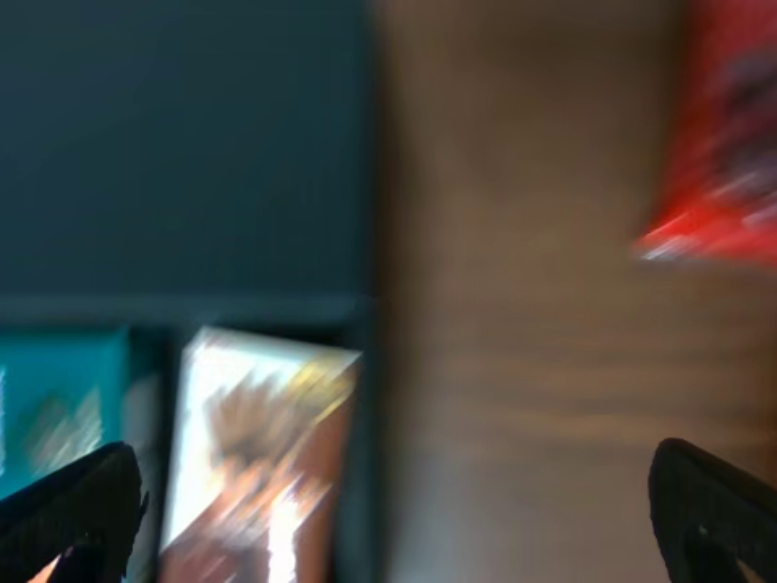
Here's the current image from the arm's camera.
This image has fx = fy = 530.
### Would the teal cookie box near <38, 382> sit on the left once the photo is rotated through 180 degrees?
no

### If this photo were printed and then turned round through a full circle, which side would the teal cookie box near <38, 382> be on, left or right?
left

